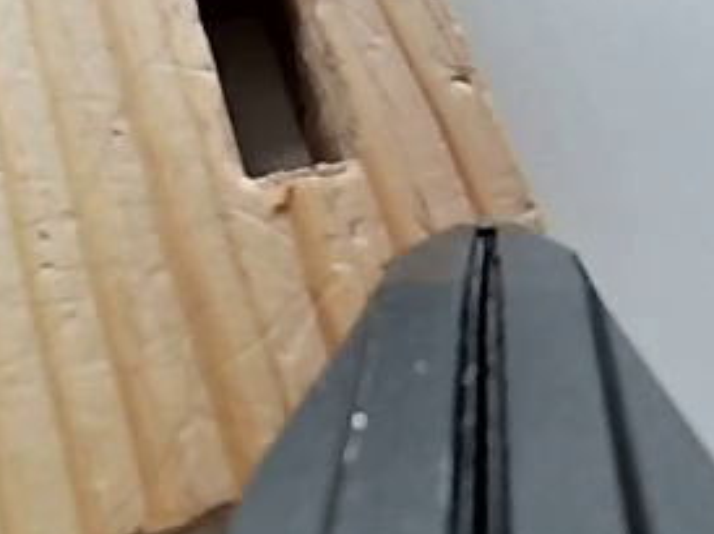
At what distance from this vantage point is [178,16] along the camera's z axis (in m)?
0.116

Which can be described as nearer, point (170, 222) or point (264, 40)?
point (170, 222)

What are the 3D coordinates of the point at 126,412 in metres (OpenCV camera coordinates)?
(-0.025, 0.016, 0.098)

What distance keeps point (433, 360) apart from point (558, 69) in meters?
0.072

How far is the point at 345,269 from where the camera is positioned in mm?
103

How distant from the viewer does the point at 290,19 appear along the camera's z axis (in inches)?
4.71

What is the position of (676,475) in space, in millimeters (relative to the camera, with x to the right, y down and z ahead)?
(25, 16, 60)

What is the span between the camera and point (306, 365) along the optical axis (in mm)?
99

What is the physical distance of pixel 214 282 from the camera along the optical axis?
102 millimetres

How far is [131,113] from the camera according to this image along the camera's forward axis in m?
0.111

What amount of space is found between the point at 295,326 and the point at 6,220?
3.7 cm

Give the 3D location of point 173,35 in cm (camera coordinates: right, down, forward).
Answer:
(-2.5, -3.3, 11.5)

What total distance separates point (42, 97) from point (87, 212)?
0.018m

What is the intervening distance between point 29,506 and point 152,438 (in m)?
0.014

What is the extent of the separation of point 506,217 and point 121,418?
5.1 centimetres

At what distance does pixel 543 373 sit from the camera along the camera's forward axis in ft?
0.217

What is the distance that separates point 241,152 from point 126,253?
0.88 inches

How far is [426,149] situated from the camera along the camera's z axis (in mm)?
108

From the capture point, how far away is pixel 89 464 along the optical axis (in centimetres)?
9.6
